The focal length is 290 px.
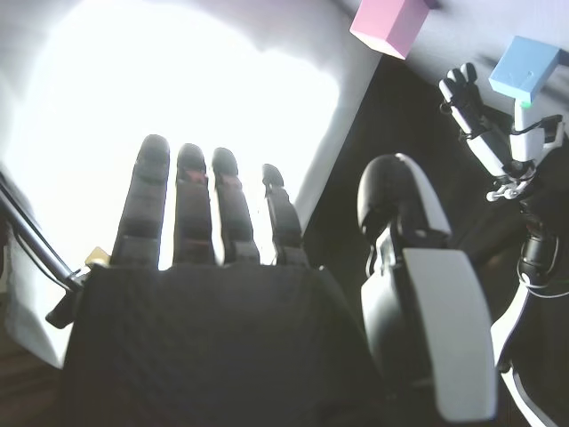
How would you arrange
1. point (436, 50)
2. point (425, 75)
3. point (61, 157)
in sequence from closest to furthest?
point (61, 157), point (436, 50), point (425, 75)

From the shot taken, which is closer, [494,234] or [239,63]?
[239,63]

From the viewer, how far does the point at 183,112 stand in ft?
1.54

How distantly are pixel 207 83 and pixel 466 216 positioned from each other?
817mm

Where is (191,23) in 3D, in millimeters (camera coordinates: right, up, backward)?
(-137, 299, -397)

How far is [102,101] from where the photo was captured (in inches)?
14.80

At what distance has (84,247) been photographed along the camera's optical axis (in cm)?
47.3

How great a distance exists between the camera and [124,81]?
0.38m

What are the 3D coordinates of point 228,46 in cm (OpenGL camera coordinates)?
(-9.4, 30.1, -45.6)

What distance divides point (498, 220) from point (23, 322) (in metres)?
1.18

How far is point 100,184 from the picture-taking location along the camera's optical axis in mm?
437

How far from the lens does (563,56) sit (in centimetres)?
29.6

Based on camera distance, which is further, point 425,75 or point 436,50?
point 425,75

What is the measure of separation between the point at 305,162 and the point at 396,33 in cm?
44.1

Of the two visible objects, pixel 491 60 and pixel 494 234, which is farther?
pixel 494 234

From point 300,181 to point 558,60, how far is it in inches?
22.95

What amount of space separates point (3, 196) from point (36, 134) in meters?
0.10

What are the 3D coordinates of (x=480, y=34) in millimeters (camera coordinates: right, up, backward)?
(261, 262, -359)

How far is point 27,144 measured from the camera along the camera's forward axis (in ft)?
1.12

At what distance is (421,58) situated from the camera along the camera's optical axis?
625 millimetres

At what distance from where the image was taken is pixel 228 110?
1.735 ft

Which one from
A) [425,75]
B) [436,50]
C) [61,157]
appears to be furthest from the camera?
[425,75]

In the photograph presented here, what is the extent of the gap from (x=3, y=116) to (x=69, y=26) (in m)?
0.13
